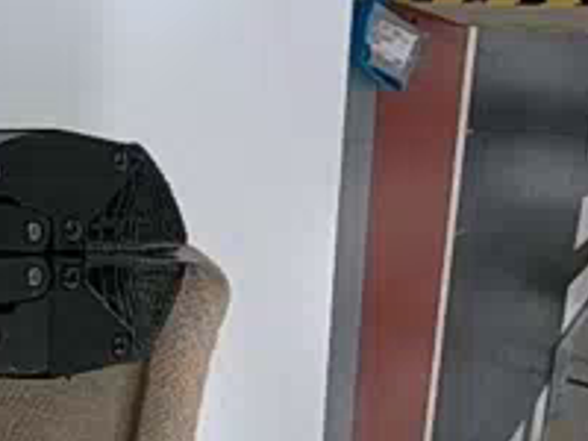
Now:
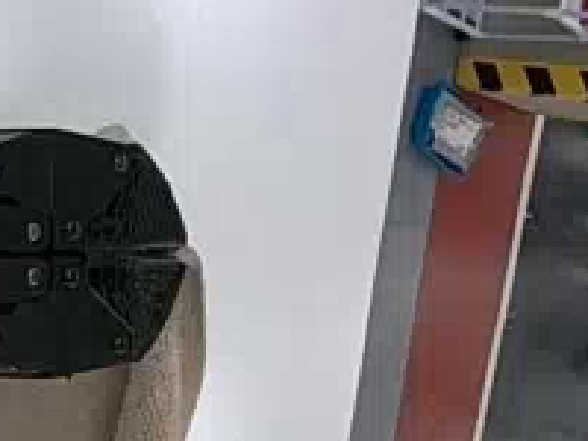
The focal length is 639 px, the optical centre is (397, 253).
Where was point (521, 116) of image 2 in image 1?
[455, 28]
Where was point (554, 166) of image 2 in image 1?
[489, 81]
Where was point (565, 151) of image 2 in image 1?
[500, 66]
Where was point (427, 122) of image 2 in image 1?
[363, 36]
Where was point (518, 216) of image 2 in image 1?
[459, 133]
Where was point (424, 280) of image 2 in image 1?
[373, 200]
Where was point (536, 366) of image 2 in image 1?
[487, 280]
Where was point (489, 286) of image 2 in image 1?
[436, 204]
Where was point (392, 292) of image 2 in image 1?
[343, 213]
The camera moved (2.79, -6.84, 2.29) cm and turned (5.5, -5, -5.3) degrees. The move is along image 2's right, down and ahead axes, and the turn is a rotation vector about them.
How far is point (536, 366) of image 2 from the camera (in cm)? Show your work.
Match in image 1: (487, 280)
Lens distortion: small
Without the rotation = (487, 280) rotated by (-5.5, 5, 5.3) degrees = (540, 354)
Disparity in y = 354 - 366 = -12 px
Pixels from centre = 354 - 253 = 101 px
Depth = (focal length · move down - pixels from centre · move ahead) / disparity = (639 · (-6.84) - 101 · 2.29) / (-12) = (-4370.76 - 231.29) / (-12) = -4602.05 / (-12) = 383.5 cm
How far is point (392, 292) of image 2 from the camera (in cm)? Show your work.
Match in image 1: (343, 213)
Lens distortion: small
Without the rotation = (343, 213) rotated by (-5.5, 5, 5.3) degrees = (400, 272)
Disparity in y = 272 - 292 = -20 px
Pixels from centre = 272 - 253 = 19 px
Depth = (focal length · move down - pixels from centre · move ahead) / disparity = (639 · (-6.84) - 19 · 2.29) / (-20) = (-4370.76 - 43.51) / (-20) = -4414.27 / (-20) = 220.7 cm
